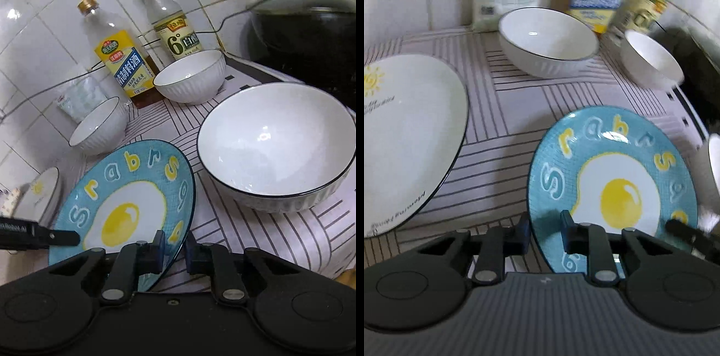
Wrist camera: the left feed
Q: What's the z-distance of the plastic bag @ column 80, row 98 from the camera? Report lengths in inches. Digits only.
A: 15.0
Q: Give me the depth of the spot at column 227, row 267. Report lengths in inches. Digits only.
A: 2.9
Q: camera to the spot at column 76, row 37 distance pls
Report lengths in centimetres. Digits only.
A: 32.7
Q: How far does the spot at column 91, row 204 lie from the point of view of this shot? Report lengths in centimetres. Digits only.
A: 25.5
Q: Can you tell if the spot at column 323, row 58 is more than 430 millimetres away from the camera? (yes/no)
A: no
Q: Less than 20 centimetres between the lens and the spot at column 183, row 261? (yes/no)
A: yes
